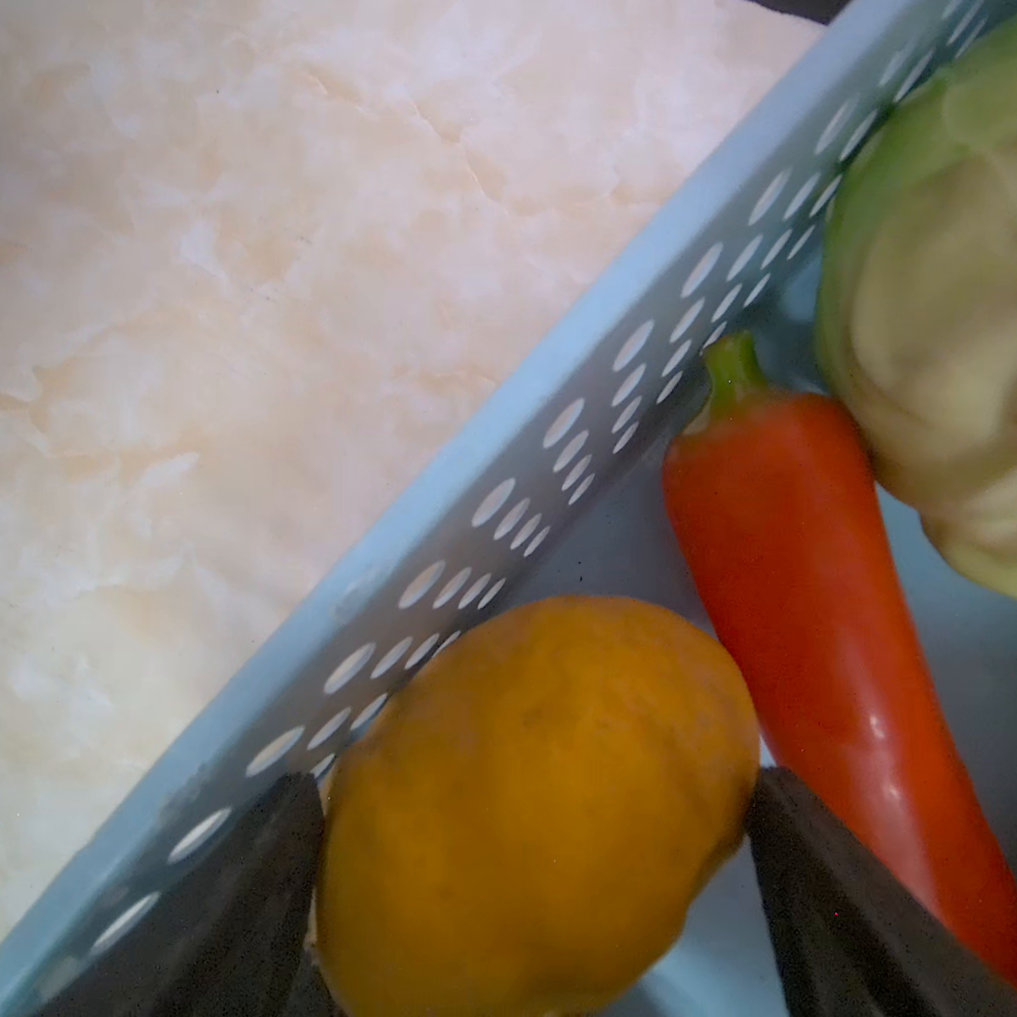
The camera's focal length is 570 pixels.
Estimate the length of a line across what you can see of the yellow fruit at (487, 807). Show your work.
Physical size: about 6.4 cm
Edge pixels: (329, 807), (746, 807)
Size in pixels = 746 - 329 = 417 px
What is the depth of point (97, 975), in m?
0.062
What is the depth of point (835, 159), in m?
0.099
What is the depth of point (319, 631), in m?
0.069
